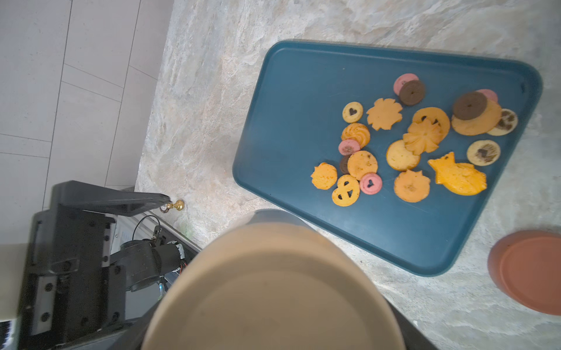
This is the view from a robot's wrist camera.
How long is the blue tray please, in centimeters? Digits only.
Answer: 40
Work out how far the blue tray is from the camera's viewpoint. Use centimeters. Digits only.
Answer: 35
